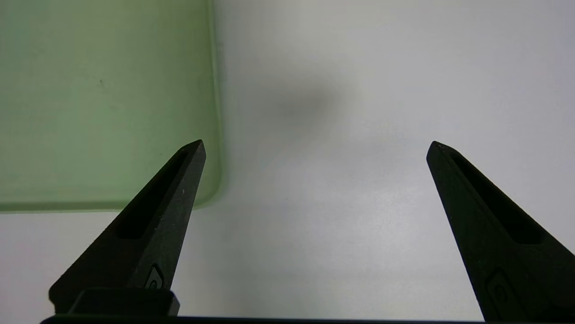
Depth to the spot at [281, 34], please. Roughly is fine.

around 25 centimeters

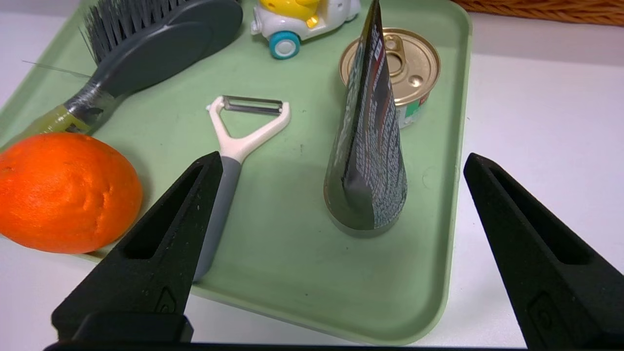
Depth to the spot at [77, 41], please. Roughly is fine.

around 32 centimeters

